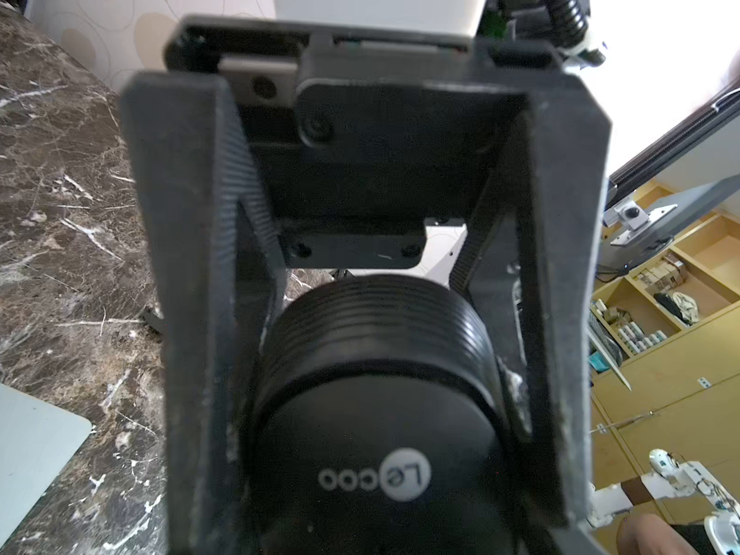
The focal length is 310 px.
Measured from the camera, is the spot at (528, 456) farther than the spot at (618, 212)? (yes/no)
=> No
Of the spot at (361, 302) and the spot at (36, 103), is the latter farther from the camera? (yes/no)
=> Yes
How far into the scene is the spot at (157, 438), counting from the camera?
=> 32.4 centimeters
Depth to the spot at (348, 326), please.
=> 6.3 centimeters
